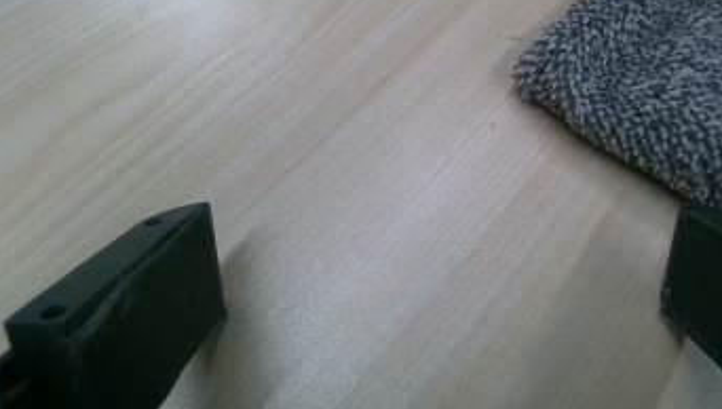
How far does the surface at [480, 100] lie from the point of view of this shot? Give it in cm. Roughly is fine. approximately 12 centimeters
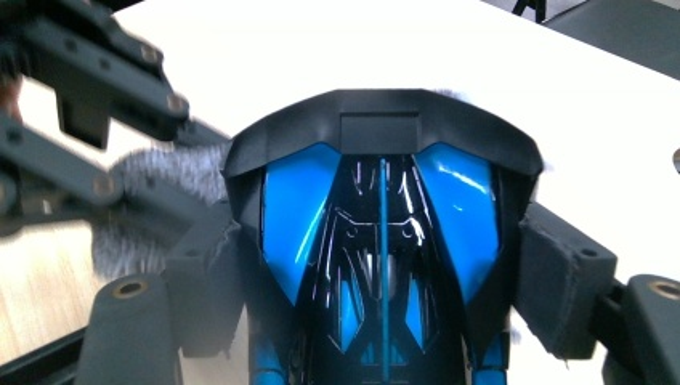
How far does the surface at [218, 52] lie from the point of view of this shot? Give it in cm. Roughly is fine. approximately 36 centimeters
